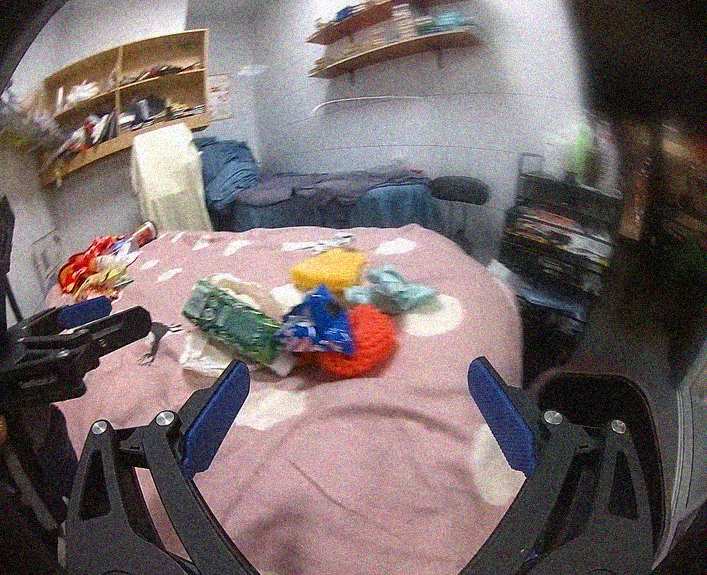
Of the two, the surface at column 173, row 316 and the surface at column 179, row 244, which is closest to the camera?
the surface at column 173, row 316
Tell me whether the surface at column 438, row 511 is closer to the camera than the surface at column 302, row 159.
yes
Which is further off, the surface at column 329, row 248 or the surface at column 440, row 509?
the surface at column 329, row 248
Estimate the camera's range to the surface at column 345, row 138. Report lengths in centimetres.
about 176.3cm
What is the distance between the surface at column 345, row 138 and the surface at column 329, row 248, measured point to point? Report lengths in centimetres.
about 165.5cm
